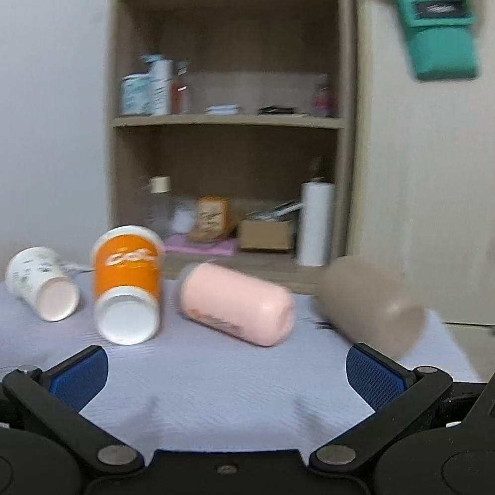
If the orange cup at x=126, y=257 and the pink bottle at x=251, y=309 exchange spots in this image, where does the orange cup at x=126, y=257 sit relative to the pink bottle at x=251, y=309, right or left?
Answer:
Right
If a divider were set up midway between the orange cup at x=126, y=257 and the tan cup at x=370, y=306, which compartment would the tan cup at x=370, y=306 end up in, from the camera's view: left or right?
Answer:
Right
